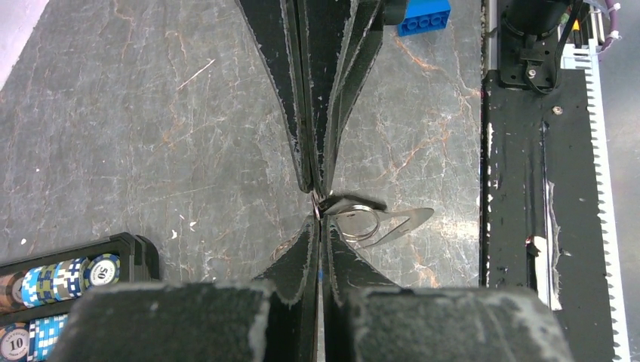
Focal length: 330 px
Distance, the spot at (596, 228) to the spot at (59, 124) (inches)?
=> 27.2 inches
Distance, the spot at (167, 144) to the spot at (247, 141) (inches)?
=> 4.4 inches
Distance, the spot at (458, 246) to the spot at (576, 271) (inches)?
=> 4.5 inches
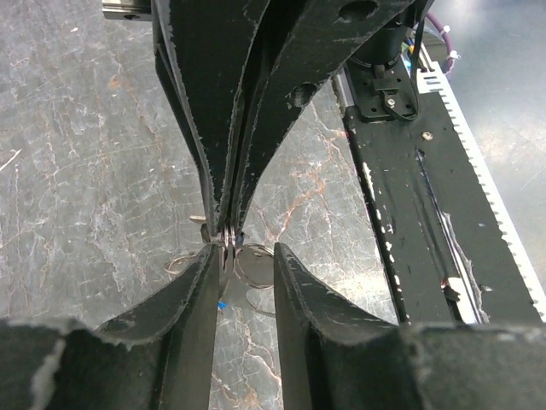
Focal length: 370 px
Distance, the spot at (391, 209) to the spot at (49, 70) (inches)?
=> 17.6 inches
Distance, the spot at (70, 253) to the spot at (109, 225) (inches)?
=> 1.8 inches
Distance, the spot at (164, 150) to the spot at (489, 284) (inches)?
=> 13.6 inches
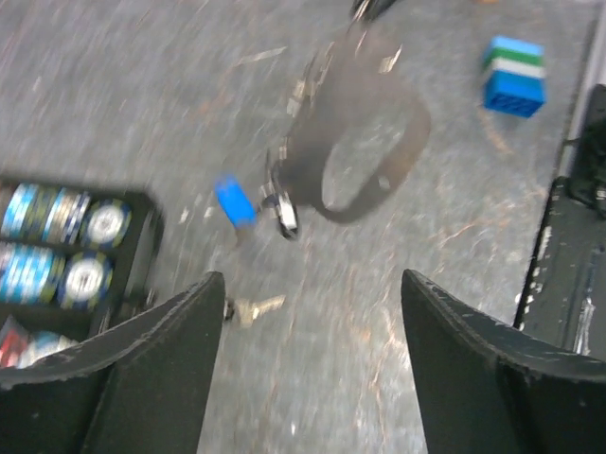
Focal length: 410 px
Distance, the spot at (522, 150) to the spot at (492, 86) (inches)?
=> 3.5 inches
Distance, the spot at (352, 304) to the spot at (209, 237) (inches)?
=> 6.1 inches
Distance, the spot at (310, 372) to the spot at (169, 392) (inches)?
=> 11.7 inches
